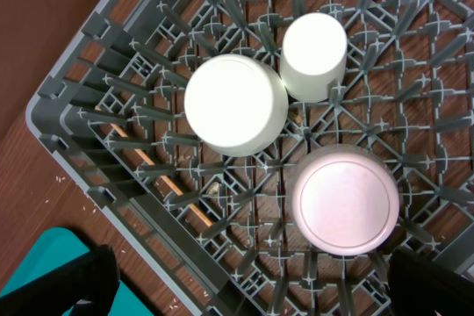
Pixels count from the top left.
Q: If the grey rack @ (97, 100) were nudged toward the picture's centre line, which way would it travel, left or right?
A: right
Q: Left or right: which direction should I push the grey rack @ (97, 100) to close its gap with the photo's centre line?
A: right
